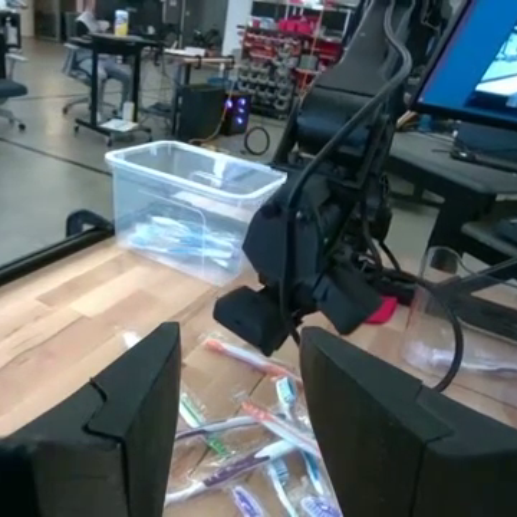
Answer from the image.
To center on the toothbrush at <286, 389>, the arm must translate right.
